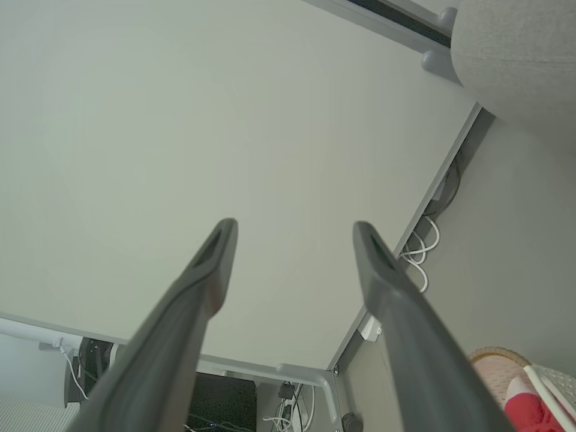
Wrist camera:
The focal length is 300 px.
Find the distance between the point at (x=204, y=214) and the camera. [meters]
Close to 0.707 meters.

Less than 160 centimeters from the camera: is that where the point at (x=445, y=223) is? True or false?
True.

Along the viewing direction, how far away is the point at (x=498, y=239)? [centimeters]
Around 57.4 centimeters.

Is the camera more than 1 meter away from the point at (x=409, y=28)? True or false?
False.

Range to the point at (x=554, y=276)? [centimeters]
Its depth is about 45.3 centimeters.

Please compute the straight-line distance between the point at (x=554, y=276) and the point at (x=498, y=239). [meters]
I get 0.132 meters.

